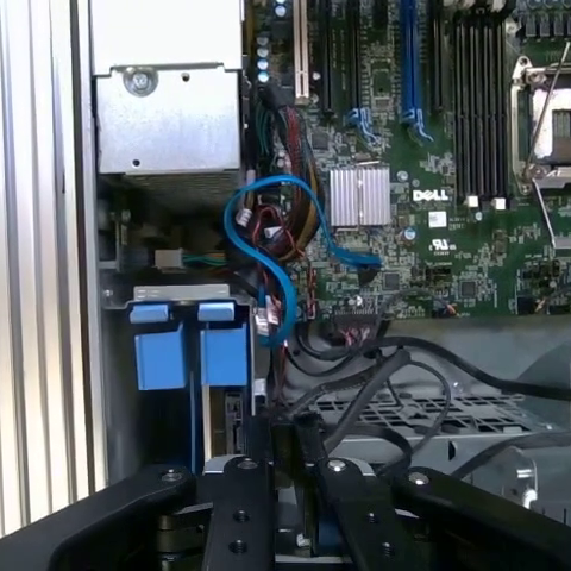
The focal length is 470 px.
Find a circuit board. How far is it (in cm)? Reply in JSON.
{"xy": [489, 256], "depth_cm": 35.5}
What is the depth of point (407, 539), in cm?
7.7
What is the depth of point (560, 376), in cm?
28.5
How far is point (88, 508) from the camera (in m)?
0.09
